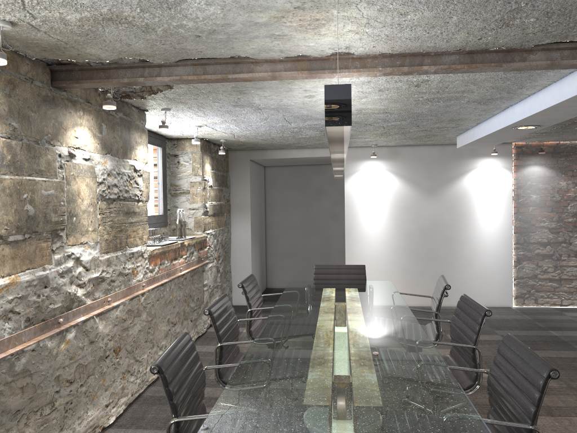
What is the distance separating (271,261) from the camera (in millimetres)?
8251

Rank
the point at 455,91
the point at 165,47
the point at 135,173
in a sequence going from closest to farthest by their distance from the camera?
the point at 165,47 < the point at 455,91 < the point at 135,173

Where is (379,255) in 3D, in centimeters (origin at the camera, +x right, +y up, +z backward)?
(122, -53, -672)

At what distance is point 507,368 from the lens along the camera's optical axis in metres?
2.03

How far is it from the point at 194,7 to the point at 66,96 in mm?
1283

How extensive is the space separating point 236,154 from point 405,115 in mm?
3124

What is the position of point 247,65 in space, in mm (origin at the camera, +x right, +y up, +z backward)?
(-213, 778, -2569)

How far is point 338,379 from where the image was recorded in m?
2.01

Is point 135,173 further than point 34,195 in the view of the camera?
Yes

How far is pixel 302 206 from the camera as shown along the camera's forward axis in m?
8.18

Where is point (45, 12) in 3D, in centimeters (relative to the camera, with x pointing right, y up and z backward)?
(-91, 76, -187)

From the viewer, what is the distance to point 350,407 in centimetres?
174

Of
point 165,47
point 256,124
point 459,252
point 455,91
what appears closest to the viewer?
point 165,47

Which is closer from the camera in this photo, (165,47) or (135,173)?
(165,47)

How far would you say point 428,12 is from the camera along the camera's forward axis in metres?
1.92

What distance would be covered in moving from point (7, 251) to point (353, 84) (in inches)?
83.2

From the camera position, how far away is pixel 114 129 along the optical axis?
336 centimetres

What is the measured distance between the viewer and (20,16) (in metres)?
1.90

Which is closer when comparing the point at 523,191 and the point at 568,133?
the point at 568,133

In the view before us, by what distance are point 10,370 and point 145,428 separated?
3.83 ft

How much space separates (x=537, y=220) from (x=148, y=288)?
4387 millimetres

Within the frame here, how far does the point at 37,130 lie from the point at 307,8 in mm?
1502

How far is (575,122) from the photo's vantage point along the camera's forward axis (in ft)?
15.7
